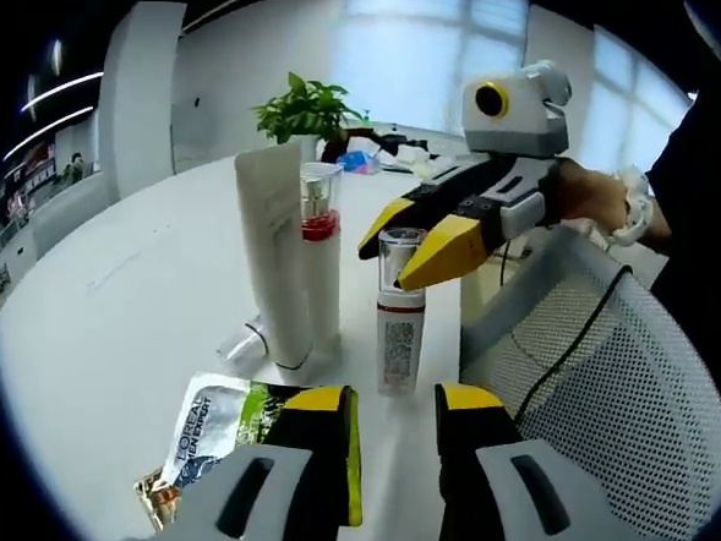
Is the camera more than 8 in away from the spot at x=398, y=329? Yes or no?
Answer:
No.
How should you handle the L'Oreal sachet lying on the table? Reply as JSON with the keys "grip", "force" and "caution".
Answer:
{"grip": "pinch one edge", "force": "light", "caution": "avoid squeezing or puncturing the sachet"}
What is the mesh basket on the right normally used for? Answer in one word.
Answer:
Storage
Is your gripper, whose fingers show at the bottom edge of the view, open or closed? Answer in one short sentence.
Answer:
My gripper is open.
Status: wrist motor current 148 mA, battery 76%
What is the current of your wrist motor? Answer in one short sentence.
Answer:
My wrist motor current is 148 mA.
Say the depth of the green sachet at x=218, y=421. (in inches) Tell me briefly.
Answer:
About 6.4 in from the camera.
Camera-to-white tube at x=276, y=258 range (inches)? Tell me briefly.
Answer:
Roughly 5.3 in from the viewpoint.
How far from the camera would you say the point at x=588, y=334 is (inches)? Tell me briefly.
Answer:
5.0 in or so.
